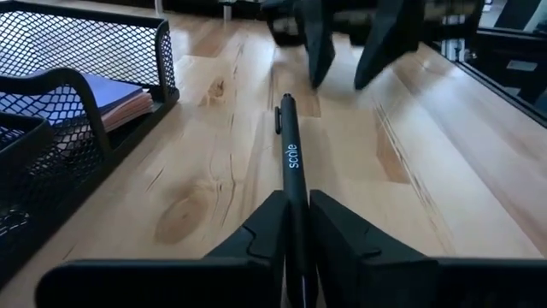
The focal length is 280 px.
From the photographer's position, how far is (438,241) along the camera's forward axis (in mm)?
116

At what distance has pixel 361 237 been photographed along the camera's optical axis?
6.8 centimetres

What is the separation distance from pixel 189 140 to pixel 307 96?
10.4 cm

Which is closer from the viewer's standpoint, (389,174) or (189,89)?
(389,174)

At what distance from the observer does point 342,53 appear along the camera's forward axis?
0.316 metres

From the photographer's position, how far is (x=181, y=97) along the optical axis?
19.4cm

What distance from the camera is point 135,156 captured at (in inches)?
5.50

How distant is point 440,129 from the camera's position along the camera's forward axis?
0.195 m

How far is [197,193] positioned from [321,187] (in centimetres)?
5.8

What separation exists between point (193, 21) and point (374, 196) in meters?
0.351

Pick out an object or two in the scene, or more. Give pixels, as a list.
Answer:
- pen (291, 162)

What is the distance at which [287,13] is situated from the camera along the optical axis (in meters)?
0.268

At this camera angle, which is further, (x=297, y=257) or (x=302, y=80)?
(x=302, y=80)

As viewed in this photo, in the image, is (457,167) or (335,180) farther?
(457,167)

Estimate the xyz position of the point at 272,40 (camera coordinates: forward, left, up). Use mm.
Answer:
(336, 4, 140)

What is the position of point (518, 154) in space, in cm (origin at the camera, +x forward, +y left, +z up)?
(17.9, -15.9, 0.1)

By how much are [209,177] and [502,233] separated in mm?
136

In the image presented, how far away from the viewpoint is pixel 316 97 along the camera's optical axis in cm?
21.7
